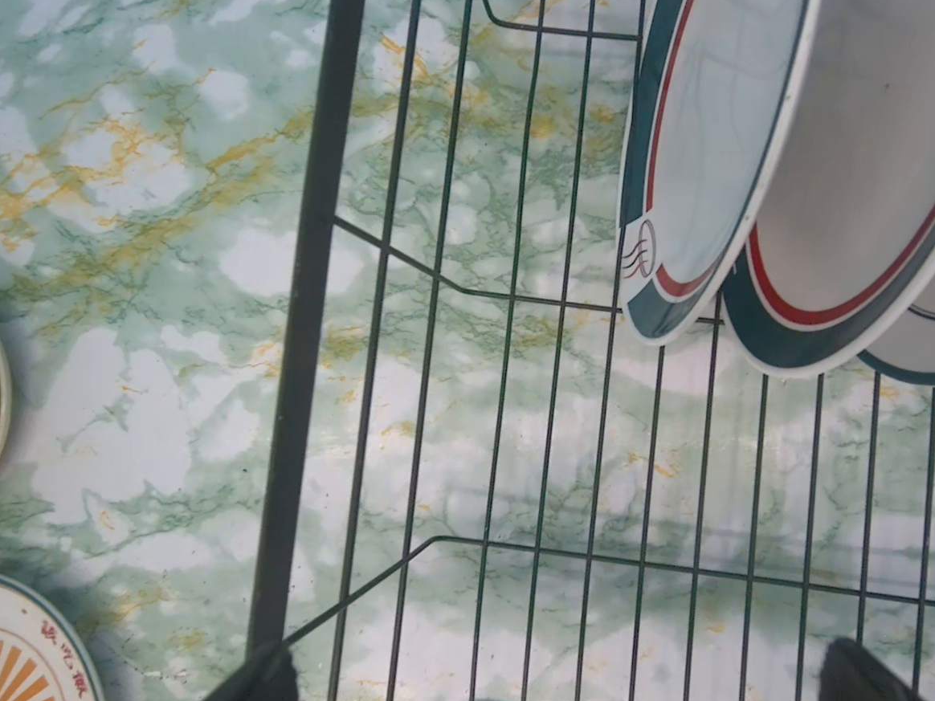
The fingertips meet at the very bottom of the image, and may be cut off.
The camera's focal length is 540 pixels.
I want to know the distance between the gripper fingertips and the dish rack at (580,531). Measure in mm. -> 197
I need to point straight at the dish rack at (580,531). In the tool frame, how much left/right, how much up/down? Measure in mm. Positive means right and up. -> [18, -114]
